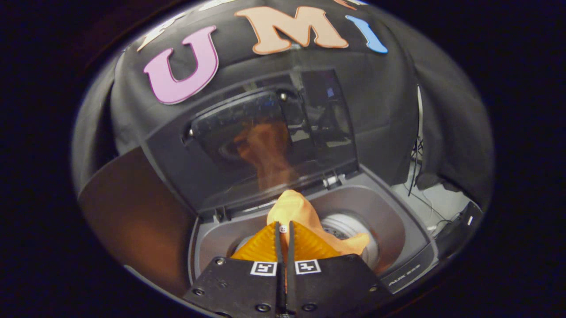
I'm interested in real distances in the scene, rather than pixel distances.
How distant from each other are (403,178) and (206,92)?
1.118 meters

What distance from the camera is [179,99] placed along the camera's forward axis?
30.3 centimetres

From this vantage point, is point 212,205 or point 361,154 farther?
point 361,154

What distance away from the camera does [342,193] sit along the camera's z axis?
0.231 meters

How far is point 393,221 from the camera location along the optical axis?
0.508ft

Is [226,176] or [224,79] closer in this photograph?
[226,176]

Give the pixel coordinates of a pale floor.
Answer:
(442, 203)

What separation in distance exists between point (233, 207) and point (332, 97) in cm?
27.5

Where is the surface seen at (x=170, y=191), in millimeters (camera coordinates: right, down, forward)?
(-225, 60, 212)

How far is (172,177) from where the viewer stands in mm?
203

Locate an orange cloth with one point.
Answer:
(294, 210)

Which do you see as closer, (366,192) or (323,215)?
(366,192)

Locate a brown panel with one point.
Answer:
[132, 212]

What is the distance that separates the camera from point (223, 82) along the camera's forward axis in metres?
0.311

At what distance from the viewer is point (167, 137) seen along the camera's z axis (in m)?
0.171

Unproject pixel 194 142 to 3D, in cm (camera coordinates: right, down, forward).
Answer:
(-13.8, -3.9, 18.6)

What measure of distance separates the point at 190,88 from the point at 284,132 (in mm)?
350

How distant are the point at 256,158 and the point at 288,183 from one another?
0.073m

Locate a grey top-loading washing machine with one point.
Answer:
(407, 247)

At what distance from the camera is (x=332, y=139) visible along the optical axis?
0.225 m

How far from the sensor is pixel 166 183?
0.205 m
